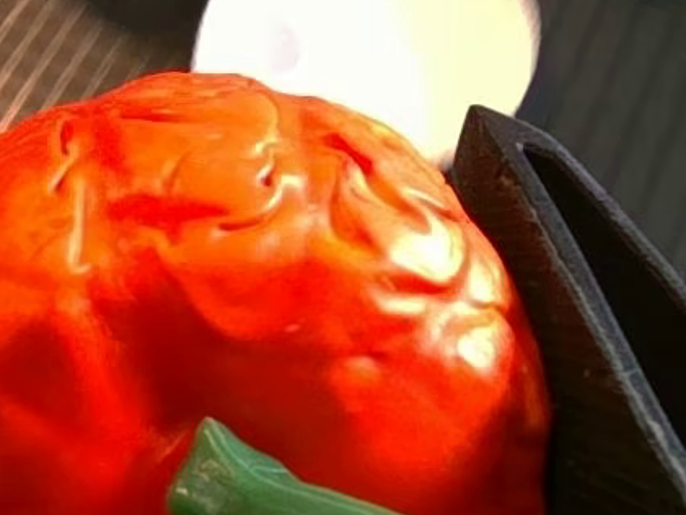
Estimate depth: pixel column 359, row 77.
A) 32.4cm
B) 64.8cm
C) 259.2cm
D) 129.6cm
A)
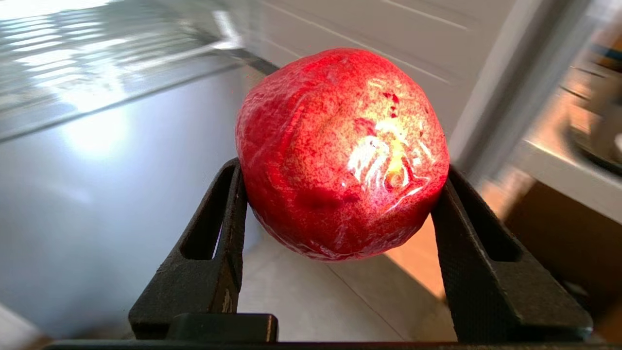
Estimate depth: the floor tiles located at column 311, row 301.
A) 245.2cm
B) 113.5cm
B)
